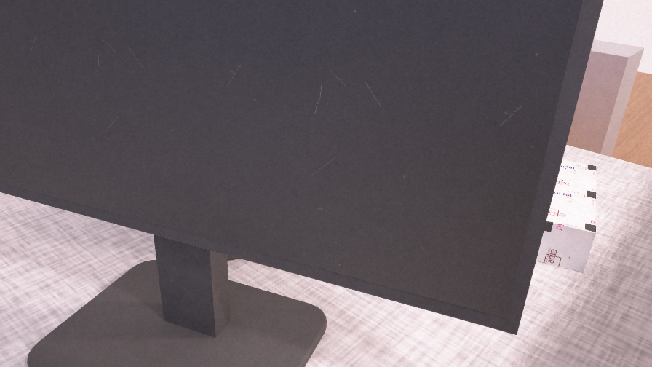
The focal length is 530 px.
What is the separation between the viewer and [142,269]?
21.96 inches

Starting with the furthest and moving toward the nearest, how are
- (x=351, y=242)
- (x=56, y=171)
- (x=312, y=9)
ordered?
(x=56, y=171) → (x=351, y=242) → (x=312, y=9)

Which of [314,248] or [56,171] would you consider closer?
[314,248]

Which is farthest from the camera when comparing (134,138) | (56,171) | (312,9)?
(56,171)

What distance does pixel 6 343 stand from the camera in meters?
0.470

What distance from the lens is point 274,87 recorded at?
336 mm

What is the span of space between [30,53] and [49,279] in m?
0.256

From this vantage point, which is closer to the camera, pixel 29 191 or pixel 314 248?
pixel 314 248

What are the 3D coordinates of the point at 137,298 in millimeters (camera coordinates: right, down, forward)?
(-181, 111, 515)

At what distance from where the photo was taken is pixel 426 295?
1.173ft

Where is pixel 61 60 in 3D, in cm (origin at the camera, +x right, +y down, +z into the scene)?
(-19.5, -9.0, 39.4)

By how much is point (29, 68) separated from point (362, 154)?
0.271 meters

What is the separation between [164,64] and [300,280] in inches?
11.35

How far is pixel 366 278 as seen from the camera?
371mm

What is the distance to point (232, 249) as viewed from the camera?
16.05 inches

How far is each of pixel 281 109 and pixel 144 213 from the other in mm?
162

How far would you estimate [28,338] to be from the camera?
1.561 feet

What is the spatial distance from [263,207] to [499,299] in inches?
6.68

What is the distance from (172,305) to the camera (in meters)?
0.476

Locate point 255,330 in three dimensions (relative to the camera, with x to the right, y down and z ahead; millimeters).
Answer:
(-63, 133, 482)

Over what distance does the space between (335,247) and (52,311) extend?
312mm

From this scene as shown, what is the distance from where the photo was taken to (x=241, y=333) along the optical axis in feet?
1.568
